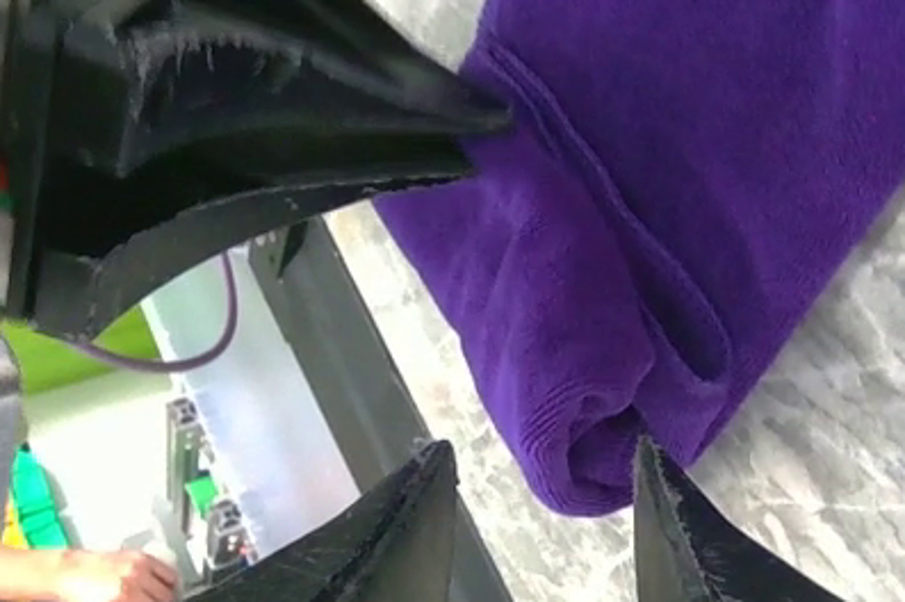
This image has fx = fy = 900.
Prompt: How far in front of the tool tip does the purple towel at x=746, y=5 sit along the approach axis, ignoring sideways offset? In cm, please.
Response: 10.7 cm

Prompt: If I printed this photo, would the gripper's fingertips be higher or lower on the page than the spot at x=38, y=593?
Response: Higher

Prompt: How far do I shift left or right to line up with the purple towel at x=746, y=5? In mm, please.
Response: Right: 43 mm

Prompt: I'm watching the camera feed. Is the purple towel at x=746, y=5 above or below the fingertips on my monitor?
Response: Above

